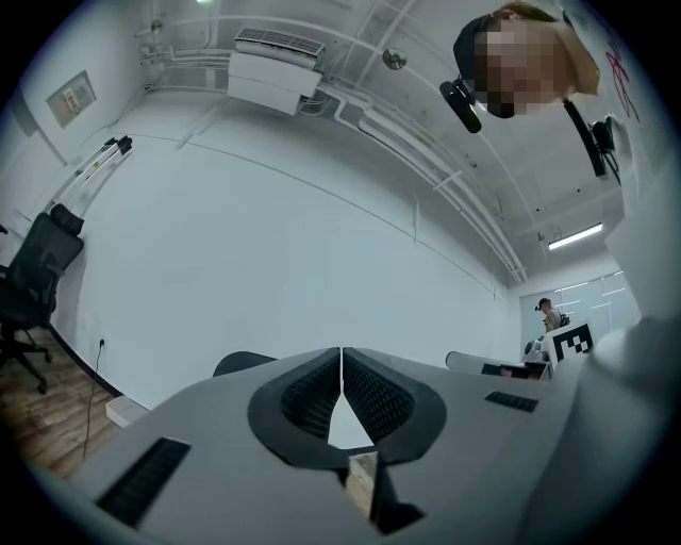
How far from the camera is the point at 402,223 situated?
1675mm

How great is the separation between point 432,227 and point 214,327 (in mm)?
2439

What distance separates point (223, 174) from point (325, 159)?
0.990 meters

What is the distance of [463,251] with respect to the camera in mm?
2131

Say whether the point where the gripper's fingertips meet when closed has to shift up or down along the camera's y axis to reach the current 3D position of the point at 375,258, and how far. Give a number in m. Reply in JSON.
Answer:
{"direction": "up", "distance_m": 0.160}

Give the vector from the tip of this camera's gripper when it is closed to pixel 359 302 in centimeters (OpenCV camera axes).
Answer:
(13.3, 19.9, 110.9)

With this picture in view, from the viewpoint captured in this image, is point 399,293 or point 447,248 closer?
point 399,293

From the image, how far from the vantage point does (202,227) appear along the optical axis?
2.941 ft

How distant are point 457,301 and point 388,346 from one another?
47.98 inches

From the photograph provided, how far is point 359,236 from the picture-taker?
138.1 cm

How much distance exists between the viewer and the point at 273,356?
895 mm

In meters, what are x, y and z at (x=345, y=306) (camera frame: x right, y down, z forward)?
(0.033, 0.265, 1.167)

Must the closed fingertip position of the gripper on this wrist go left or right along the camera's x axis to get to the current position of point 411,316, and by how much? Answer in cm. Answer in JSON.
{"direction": "right", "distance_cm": 64.5}

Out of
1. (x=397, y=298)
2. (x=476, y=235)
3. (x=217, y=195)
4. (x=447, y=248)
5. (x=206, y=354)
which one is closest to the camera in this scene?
(x=206, y=354)

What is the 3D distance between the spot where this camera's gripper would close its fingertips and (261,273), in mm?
1033

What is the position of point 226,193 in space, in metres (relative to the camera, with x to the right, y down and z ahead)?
(-0.883, -0.594, 1.014)

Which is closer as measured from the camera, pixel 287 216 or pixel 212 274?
pixel 212 274

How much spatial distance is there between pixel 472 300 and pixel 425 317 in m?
1.197

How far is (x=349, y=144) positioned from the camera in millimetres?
1717

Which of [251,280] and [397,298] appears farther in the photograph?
[397,298]

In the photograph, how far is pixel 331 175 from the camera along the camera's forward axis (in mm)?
1455

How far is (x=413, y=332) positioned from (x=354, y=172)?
173.9cm

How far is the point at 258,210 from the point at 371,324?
4.058 feet

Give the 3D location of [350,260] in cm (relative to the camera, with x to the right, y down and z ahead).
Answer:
(7.8, -8.0, 128.5)

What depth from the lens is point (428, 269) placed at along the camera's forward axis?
64.93 inches

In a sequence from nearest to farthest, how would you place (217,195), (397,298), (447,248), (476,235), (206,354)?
(206,354), (217,195), (397,298), (447,248), (476,235)

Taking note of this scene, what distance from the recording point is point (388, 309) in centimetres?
131.3
